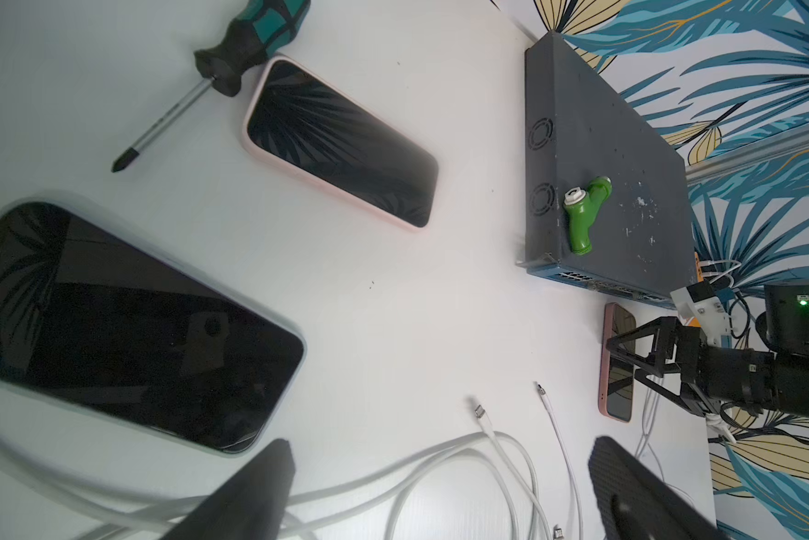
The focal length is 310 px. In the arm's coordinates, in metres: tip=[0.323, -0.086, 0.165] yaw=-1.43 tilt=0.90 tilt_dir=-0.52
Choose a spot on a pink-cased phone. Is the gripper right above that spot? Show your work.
Pink-cased phone: at (258, 152)
Where the gripper would land: (308, 391)
Gap right in the image ≈ -0.045 m
Gap up in the image ≈ 0.147 m
Image right, in the arm's axes = (cos(yaw), sin(yaw)) = (cos(-1.43), sin(-1.43)) = (0.140, -0.990)
Image up, in the arm's axes = (-sin(yaw), cos(yaw)) = (0.990, 0.140)
Move = gap right × image right + gap up × image up = -0.045 × (0.140, -0.990) + 0.147 × (0.990, 0.140) = (0.139, 0.065) m
New position = tip + move = (0.323, -0.086) + (0.139, 0.065) = (0.462, -0.021) m
Length of the move = √(0.139² + 0.065²) = 0.153 m
Lined up (within 0.02 m)? 0.153 ≥ 0.02, so no
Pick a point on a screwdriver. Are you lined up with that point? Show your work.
Screwdriver: at (264, 27)
Where the gripper would land: (308, 391)
Gap right in the image ≈ -0.051 m
Gap up in the image ≈ 0.218 m
Image right, in the arm's axes = (cos(yaw), sin(yaw)) = (cos(-1.43), sin(-1.43)) = (0.140, -0.990)
Image up, in the arm's axes = (-sin(yaw), cos(yaw)) = (0.990, 0.140)
Move = gap right × image right + gap up × image up = -0.051 × (0.140, -0.990) + 0.218 × (0.990, 0.140) = (0.209, 0.081) m
New position = tip + move = (0.323, -0.086) + (0.209, 0.081) = (0.532, -0.005) m
Length of the move = √(0.209² + 0.081²) = 0.224 m
Lined up (within 0.02 m)? 0.224 ≥ 0.02, so no
